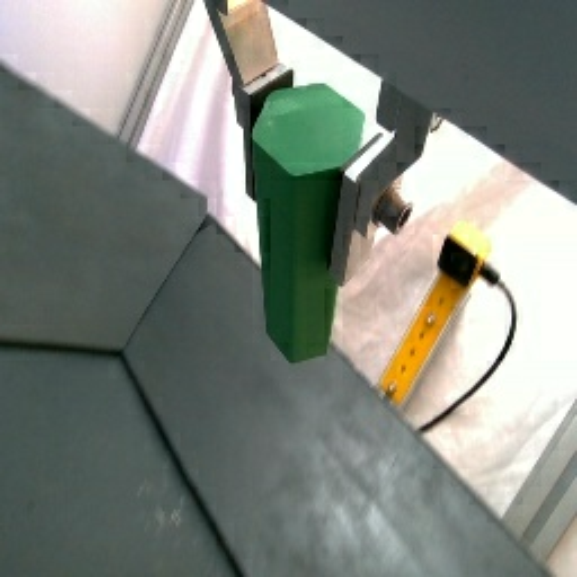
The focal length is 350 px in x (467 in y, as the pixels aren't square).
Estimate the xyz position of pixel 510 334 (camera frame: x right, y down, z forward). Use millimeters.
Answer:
(258, 37, 394)

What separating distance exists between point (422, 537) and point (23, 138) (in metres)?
0.485

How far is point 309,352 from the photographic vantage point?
0.582 ft

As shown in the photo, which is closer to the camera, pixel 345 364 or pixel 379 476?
pixel 379 476

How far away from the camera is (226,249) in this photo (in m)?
0.530

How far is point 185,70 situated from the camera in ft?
2.660

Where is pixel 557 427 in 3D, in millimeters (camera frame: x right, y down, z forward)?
(308, 114, 390)

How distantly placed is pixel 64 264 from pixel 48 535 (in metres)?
0.216

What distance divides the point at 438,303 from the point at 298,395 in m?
0.195

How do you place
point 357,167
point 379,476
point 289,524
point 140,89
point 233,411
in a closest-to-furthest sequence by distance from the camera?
point 357,167, point 289,524, point 379,476, point 233,411, point 140,89

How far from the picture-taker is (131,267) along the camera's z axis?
1.473 feet

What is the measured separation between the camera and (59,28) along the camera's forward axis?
72.7 centimetres

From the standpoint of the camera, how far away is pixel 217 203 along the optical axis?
2.187ft

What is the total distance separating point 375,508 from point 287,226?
11.10 inches

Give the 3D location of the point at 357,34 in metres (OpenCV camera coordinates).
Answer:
(0.016, -0.041, 0.074)

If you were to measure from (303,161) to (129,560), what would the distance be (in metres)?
0.261

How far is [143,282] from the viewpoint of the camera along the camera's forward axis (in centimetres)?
46.2

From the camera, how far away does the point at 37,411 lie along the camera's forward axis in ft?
0.993

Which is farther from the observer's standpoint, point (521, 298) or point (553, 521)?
point (521, 298)

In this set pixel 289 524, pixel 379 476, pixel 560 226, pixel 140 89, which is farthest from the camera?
pixel 140 89

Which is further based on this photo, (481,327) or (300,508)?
(481,327)

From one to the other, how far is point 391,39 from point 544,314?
1.478 feet

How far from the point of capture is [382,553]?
1.019 ft
